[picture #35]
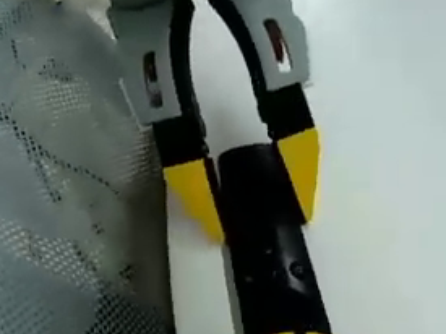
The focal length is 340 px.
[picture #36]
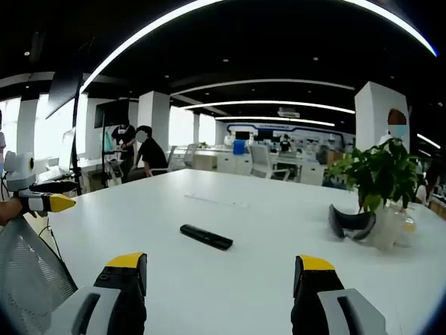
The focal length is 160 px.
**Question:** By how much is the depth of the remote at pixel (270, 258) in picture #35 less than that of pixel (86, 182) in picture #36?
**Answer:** 1654 millimetres.

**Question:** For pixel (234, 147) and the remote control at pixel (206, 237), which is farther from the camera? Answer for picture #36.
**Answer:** Pixel (234, 147).

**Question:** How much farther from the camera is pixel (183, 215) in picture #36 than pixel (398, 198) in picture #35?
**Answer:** 340 millimetres.

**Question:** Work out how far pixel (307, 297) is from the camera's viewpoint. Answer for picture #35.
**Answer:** 140 millimetres.

